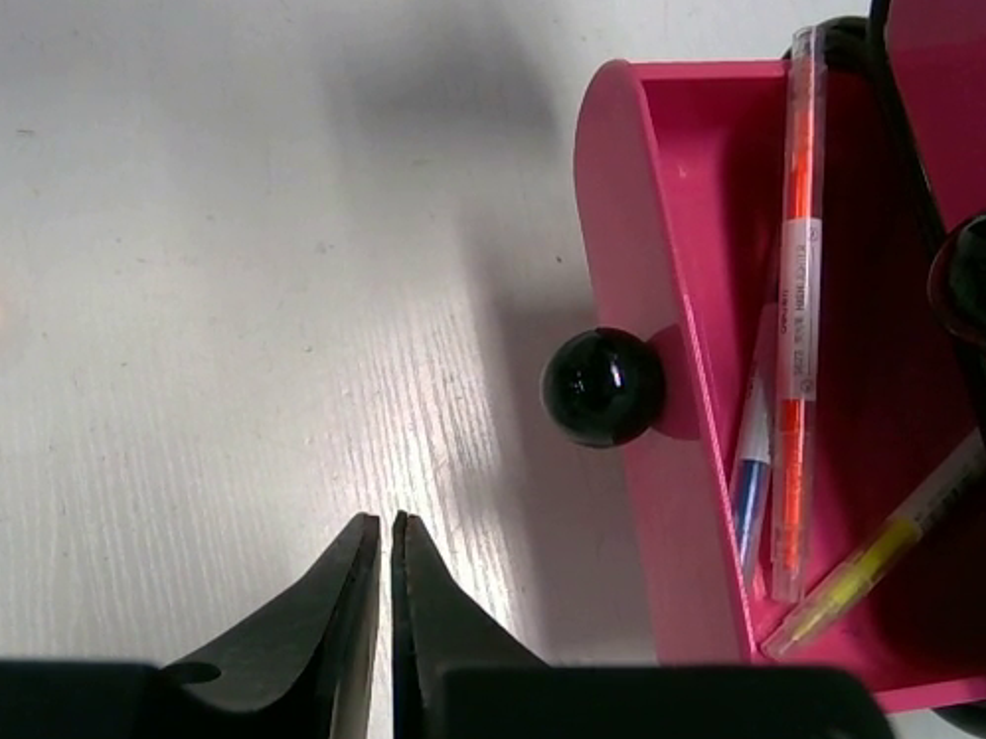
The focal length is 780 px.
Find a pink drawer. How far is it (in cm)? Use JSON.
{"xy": [680, 141], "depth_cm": 22.2}
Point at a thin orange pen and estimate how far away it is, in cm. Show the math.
Location: (807, 72)
Edge pixels: (788, 601), (809, 29)
Size in pixels = sqrt((809 - 788)^2 + (601 - 29)^2) = 572 px
Physical size ≈ 15.5 cm
Distance from the camera = focal length * physical size / size in pixels = 780 * 15.5 / 572 = 21.1 cm
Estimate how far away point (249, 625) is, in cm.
9.3
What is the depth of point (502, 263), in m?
0.304
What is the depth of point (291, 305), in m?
0.291
